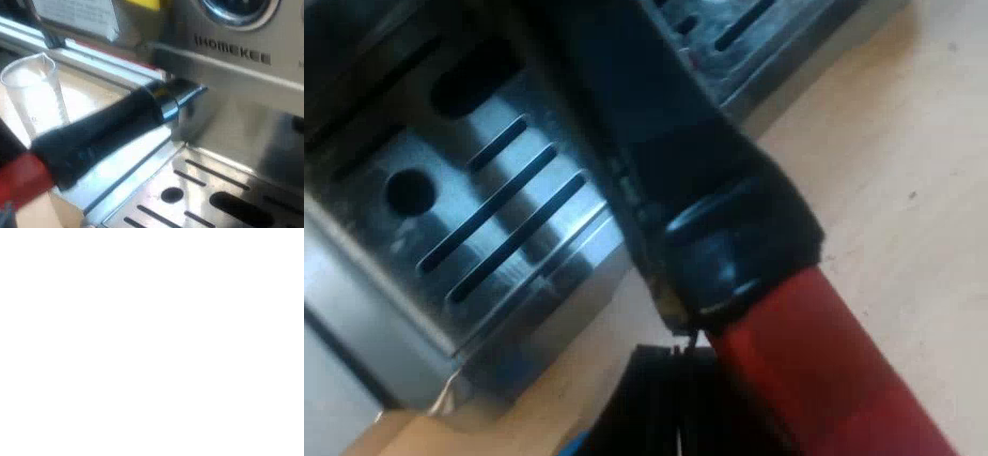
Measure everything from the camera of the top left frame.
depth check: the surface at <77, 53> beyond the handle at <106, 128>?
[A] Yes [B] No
A
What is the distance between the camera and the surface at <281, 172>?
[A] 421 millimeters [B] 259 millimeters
A
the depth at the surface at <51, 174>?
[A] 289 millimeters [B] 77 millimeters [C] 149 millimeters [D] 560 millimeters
A
